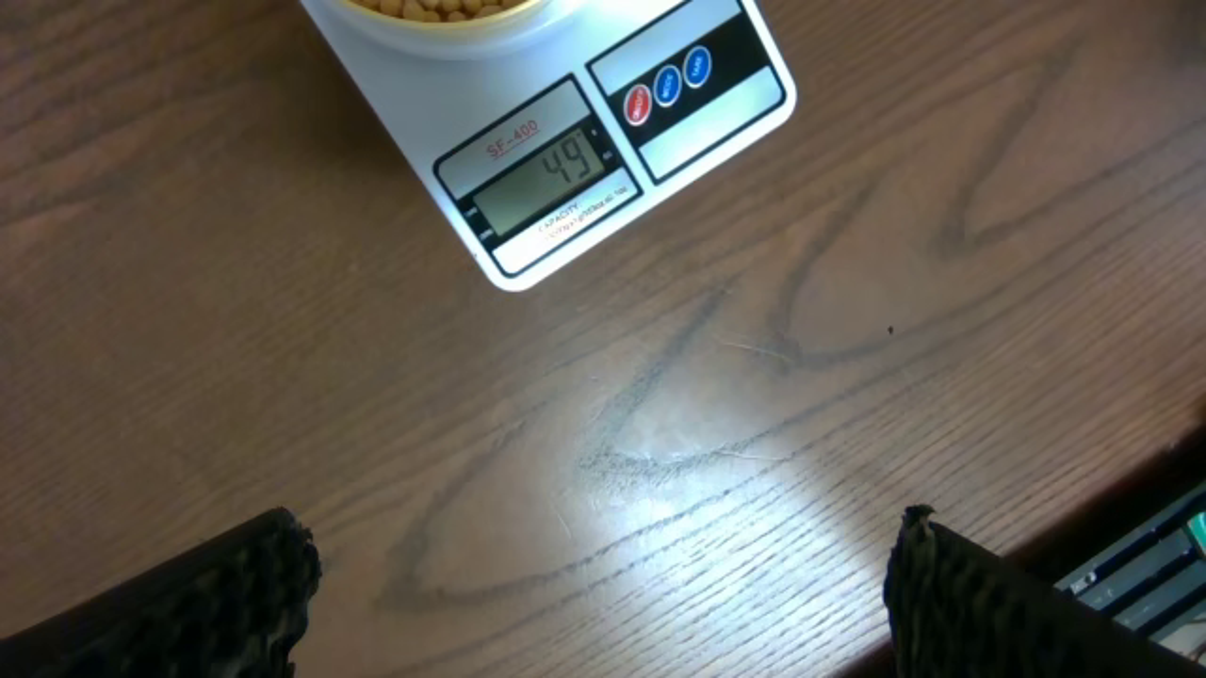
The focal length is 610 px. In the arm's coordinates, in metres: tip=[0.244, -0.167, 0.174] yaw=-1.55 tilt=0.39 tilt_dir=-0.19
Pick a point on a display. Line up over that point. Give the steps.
Display: pixel (558, 170)
Spot straight below the gripper: (569, 384)
Offset right in the image ≈ -0.005 m
Offset up in the image ≈ 0.090 m
Image right, in the arm's axes = (cos(yaw), sin(yaw)) = (cos(-1.55), sin(-1.55)) = (0.021, -1.000)
Image up, in the arm's axes = (-sin(yaw), cos(yaw)) = (1.000, 0.021)
Move = offset right × image right + offset up × image up = -0.005 × (0.021, -1.000) + 0.090 × (1.000, 0.021) = (0.090, 0.007) m
Goal = tip + move = (0.244, -0.167) + (0.090, 0.007) = (0.334, -0.160) m
Distance to move = √(0.090² + 0.007²) = 0.090 m
Lined up before the move (within 0.02 m)? 0.090 ≥ 0.02, so no
